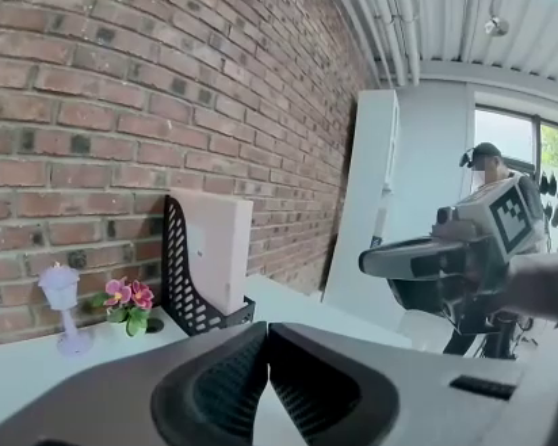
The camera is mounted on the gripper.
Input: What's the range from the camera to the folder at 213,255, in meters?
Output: 0.351 meters.
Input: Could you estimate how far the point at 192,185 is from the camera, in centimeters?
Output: 51.4 centimeters.
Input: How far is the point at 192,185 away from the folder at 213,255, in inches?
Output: 10.1 inches.
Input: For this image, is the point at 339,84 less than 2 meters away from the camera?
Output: Yes.
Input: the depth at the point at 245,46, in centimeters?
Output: 52.9 centimeters.
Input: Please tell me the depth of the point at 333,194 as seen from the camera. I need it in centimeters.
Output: 139.2 centimeters.
